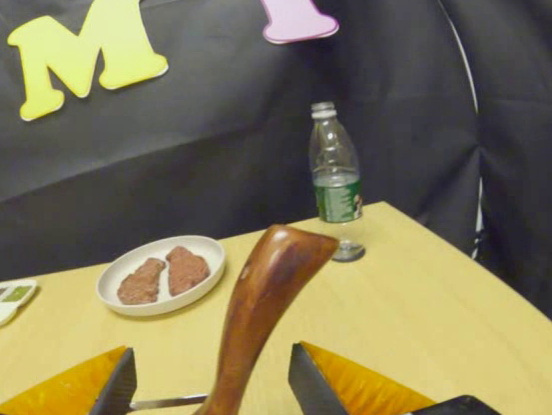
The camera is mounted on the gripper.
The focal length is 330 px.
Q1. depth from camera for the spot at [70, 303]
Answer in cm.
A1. 40.6 cm.

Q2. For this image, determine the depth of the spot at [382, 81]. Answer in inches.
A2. 26.1 in.

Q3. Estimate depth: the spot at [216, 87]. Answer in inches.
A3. 23.1 in.

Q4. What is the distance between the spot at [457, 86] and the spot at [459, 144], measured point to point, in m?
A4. 0.169 m.

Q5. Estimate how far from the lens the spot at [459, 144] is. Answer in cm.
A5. 72.6 cm.

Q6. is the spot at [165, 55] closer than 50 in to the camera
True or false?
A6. True.

